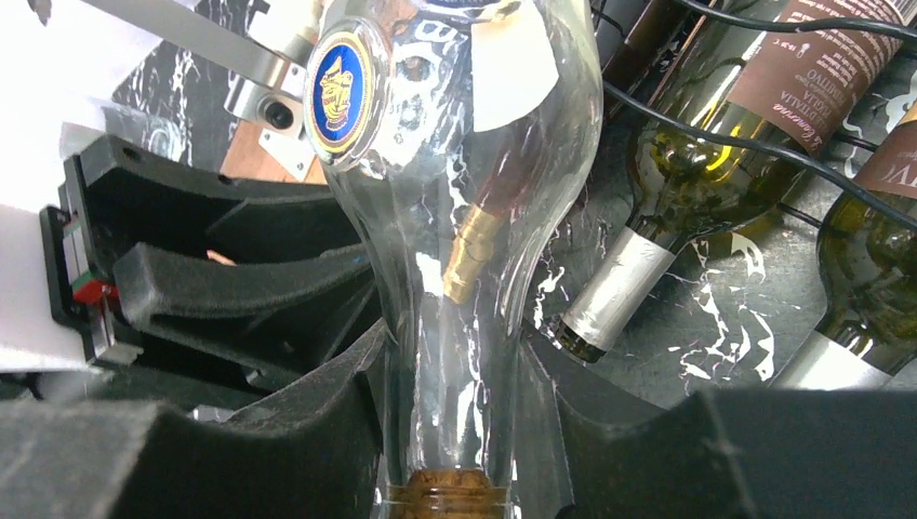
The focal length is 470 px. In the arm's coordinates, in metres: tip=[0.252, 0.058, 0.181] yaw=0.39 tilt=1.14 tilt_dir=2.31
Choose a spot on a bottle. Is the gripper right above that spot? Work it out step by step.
Bottle: pixel (759, 85)
Where the gripper would land: (579, 328)
Error right in the image ≈ 0.087 m
Error up in the image ≈ 0.093 m
Image right, in the arm's axes = (cos(yaw), sin(yaw)) = (cos(0.39), sin(0.39)) = (0.925, 0.380)
Image up, in the arm's axes = (-sin(yaw), cos(yaw)) = (-0.380, 0.925)
Move = error right × image right + error up × image up = 0.087 × (0.925, 0.380) + 0.093 × (-0.380, 0.925) = (0.045, 0.119) m
New position = tip + move = (0.252, 0.058) + (0.045, 0.119) = (0.297, 0.177) m
Distance to move = √(0.045² + 0.119²) = 0.127 m
Lined up (within 0.02 m)? 0.127 ≥ 0.02, so no
